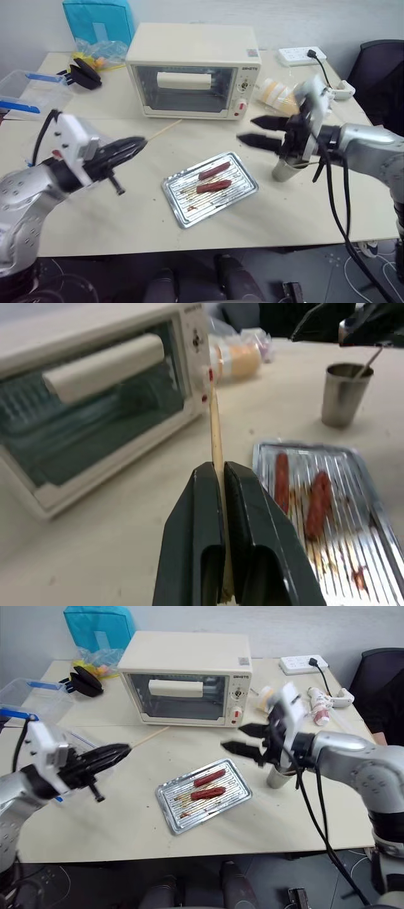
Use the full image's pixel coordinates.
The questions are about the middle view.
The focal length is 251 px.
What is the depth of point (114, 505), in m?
0.32
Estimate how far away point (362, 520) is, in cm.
24.7
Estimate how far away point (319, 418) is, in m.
0.40
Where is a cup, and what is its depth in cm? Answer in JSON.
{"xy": [340, 394], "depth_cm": 35.8}
